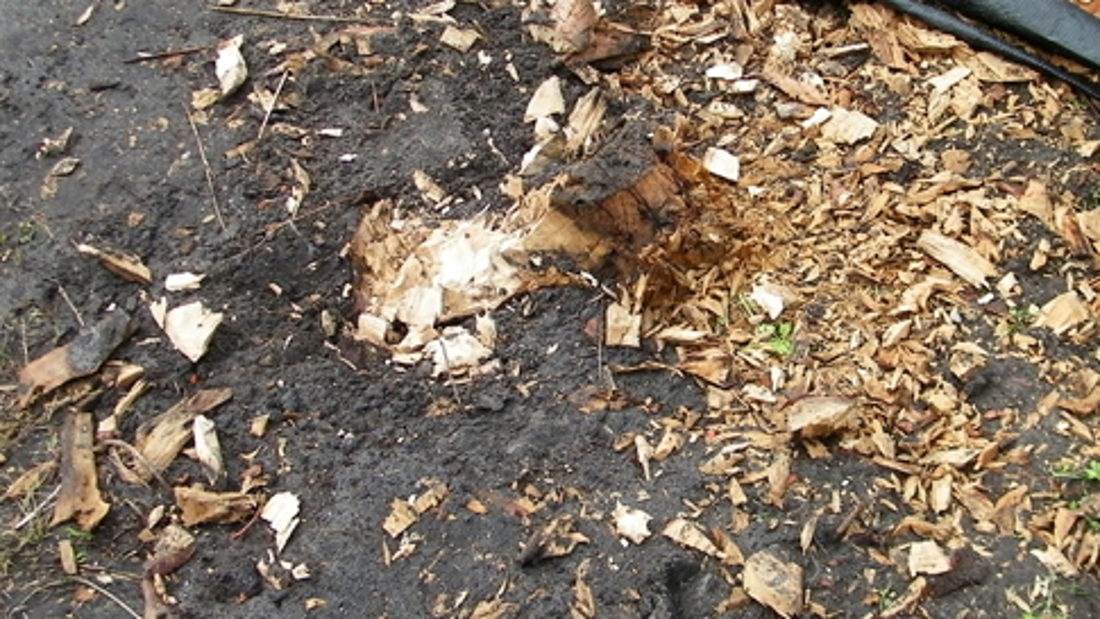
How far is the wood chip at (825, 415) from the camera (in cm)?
146.0
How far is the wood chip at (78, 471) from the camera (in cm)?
157.1
